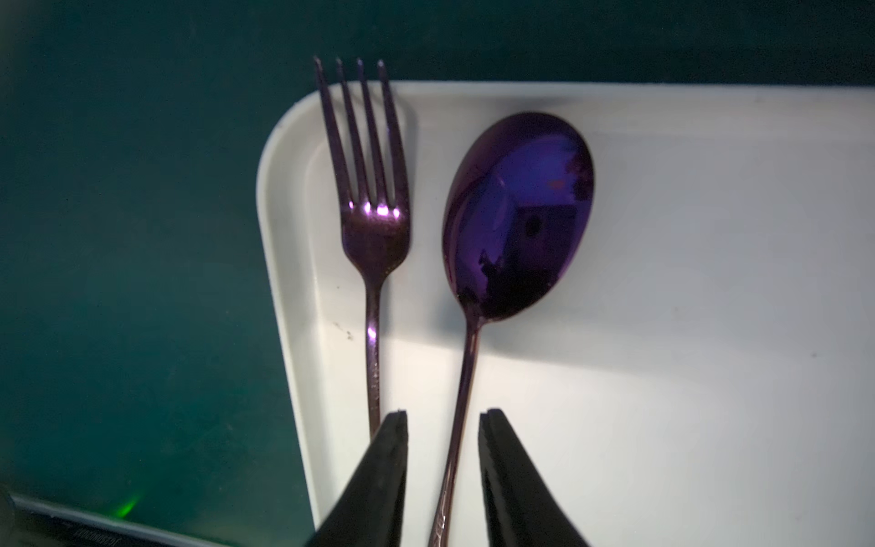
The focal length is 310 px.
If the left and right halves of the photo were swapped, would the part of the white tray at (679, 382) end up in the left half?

yes

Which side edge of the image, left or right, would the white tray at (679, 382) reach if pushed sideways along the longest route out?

left

